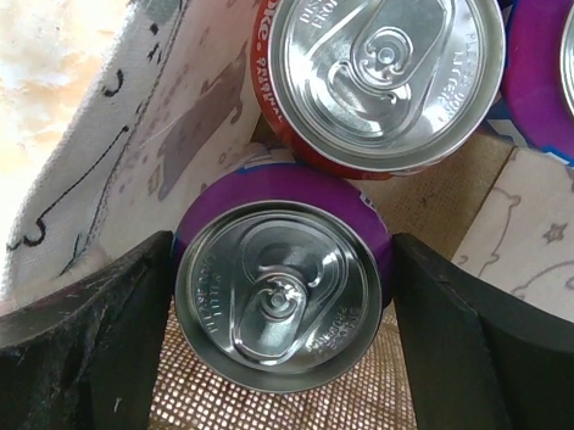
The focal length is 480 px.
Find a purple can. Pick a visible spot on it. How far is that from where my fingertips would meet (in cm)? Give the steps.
Where the fingertips would meet: pixel (286, 243), depth: about 14.9 cm
Purple can: pixel (283, 246), depth: about 11.4 cm
Forward = object depth - fingertip depth = 11.4 - 14.9 = -3.5 cm
Right of the fingertips: about 0.0 cm
Down from the fingertips: about -0.4 cm
Total distance = sqrt(forward^2 + right^2 + down^2) = sqrt((-3.5)^2 + 0.0^2 + (-0.4)^2) = 3.5 cm
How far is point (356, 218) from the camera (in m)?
0.121
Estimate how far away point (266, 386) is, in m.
0.116
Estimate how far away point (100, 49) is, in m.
0.219
